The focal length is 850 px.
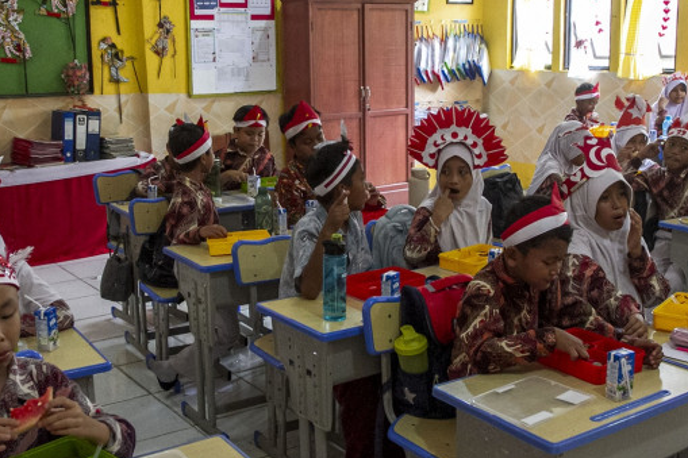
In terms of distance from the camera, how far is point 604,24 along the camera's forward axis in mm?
9443

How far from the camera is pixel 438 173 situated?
4053mm

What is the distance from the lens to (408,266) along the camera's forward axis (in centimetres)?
400

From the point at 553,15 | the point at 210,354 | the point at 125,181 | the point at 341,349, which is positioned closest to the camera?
the point at 341,349

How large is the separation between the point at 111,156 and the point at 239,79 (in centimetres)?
167

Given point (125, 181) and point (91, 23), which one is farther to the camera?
point (91, 23)

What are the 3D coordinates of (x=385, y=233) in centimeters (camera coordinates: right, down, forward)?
(20, 2, 415)

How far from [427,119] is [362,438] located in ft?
5.01

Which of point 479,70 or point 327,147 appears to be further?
point 479,70

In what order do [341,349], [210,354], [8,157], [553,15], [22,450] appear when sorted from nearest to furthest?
[22,450] → [341,349] → [210,354] → [8,157] → [553,15]

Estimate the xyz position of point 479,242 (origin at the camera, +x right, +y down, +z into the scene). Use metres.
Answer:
(0.66, 0.06, 4.16)

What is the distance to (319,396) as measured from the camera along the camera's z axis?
10.5ft

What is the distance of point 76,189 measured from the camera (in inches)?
286

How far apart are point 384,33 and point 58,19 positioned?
335 centimetres

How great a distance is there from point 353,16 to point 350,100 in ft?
2.81

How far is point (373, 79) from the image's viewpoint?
9004 millimetres

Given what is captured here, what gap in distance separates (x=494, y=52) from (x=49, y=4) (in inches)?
216

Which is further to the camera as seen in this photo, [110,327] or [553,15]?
[553,15]

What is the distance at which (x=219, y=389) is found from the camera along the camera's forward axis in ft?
15.7

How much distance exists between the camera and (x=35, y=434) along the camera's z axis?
6.63 feet

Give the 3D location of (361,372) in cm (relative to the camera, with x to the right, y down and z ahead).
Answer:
(7, 54, 322)

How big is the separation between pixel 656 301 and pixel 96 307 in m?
3.99

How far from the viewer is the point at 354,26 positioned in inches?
342
